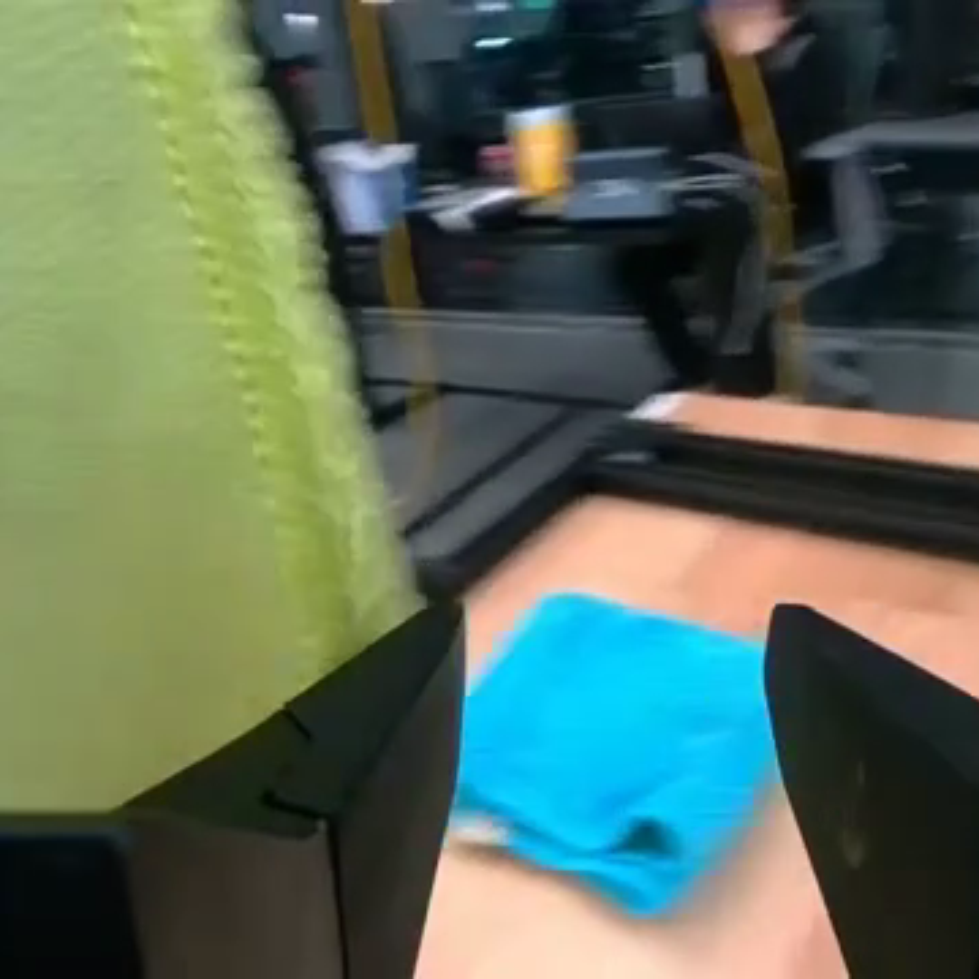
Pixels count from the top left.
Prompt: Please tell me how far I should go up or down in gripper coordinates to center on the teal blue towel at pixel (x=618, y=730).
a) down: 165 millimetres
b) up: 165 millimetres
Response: a) down: 165 millimetres

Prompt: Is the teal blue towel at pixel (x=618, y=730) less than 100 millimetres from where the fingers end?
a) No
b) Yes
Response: a) No

